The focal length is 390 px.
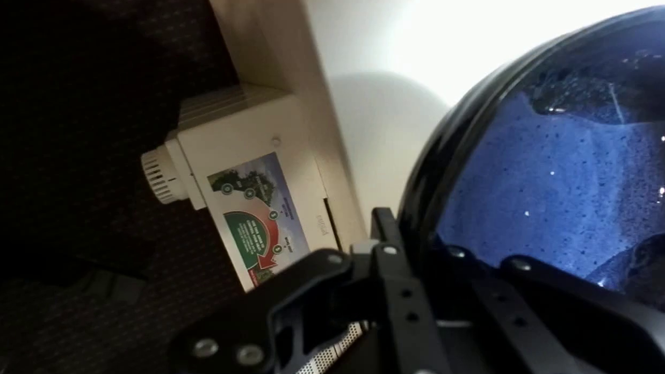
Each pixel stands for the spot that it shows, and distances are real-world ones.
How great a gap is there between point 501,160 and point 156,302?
1.127 meters

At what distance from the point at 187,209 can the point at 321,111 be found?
838 millimetres

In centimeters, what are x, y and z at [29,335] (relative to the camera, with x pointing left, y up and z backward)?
(76.7, -37.5, -99.8)

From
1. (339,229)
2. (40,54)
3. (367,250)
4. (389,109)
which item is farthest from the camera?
(40,54)

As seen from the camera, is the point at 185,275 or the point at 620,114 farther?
the point at 185,275

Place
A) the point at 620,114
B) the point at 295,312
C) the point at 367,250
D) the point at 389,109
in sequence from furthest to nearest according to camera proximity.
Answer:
the point at 389,109, the point at 620,114, the point at 367,250, the point at 295,312

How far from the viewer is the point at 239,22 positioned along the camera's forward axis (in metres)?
0.599

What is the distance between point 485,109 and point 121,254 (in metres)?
1.086

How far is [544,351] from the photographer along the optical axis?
0.251ft

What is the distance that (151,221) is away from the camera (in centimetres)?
102.2

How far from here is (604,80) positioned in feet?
0.517

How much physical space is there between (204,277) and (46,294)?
0.376 m

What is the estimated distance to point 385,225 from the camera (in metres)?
0.148

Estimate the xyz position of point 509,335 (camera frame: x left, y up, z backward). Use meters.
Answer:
(-0.037, -0.031, -0.083)

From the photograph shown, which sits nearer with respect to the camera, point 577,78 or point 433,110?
point 577,78

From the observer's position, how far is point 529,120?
0.537 ft

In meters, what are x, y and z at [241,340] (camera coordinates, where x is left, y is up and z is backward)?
(0.020, -0.034, -0.086)

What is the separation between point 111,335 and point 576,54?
1.240 m

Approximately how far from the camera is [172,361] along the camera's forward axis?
7.7 cm

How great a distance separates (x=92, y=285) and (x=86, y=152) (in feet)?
1.081

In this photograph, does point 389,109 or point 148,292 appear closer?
point 389,109

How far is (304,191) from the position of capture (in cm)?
44.8

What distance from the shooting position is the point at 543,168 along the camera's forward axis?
173 millimetres
